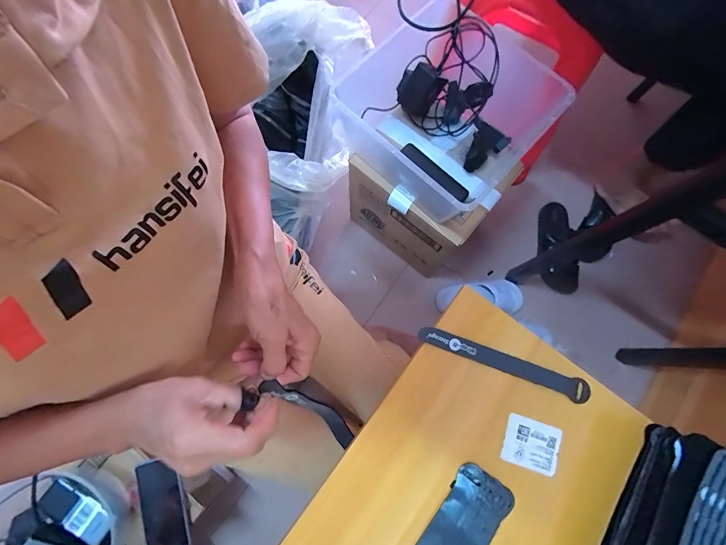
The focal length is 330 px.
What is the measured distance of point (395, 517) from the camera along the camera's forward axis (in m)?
0.347

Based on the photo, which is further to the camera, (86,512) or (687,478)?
(86,512)

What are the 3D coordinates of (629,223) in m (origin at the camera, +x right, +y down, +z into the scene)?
(0.426, -0.077, 0.521)

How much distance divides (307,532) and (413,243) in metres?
0.568

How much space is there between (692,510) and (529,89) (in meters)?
0.606

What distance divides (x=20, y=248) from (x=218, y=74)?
0.587ft

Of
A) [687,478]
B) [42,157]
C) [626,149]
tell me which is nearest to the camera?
[42,157]

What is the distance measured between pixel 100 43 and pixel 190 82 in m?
0.056

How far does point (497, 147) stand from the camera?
25.46 inches

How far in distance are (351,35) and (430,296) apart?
2.122ft

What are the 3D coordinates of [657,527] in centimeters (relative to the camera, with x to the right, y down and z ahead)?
(27.1, 23.4, 29.5)

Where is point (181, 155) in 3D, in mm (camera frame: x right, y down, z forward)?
(-120, -77, 223)

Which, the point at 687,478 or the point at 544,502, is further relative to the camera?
the point at 544,502

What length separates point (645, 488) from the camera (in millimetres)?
318

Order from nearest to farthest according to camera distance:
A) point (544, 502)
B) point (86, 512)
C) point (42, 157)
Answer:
point (42, 157)
point (544, 502)
point (86, 512)

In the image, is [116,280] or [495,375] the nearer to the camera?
[116,280]

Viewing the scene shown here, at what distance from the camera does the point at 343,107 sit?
0.541 m

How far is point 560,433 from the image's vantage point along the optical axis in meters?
0.352

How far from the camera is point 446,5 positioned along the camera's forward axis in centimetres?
59.9

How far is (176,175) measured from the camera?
0.223 m

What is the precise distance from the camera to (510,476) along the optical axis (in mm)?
341

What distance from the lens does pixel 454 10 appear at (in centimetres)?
58.6

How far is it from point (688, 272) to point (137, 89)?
1213mm
